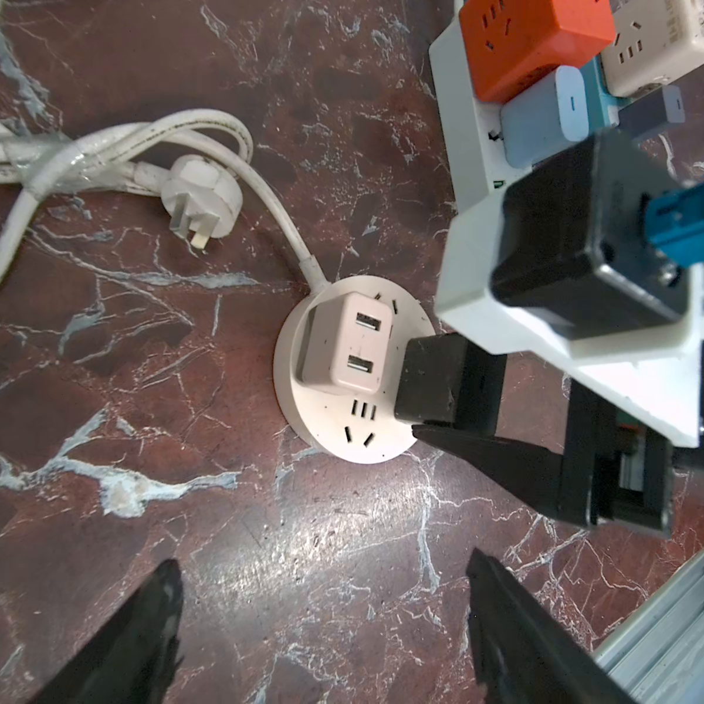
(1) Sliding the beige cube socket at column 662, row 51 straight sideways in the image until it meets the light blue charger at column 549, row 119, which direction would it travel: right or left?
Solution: Left.
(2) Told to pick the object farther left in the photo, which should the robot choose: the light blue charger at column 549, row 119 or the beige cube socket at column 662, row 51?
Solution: The light blue charger.
